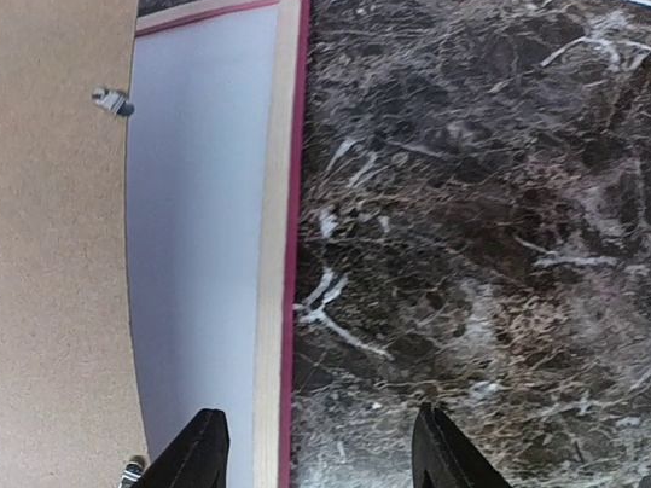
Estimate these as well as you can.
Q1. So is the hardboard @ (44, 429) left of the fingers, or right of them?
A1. From what I can see, left.

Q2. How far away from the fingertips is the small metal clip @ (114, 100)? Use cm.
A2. Looks like 14.8 cm.

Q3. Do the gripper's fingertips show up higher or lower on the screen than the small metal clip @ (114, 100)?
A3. In the photo, the gripper's fingertips appear lower than the small metal clip @ (114, 100).

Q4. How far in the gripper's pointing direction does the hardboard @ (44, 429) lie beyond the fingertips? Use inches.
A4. That'd be 0.7 in.

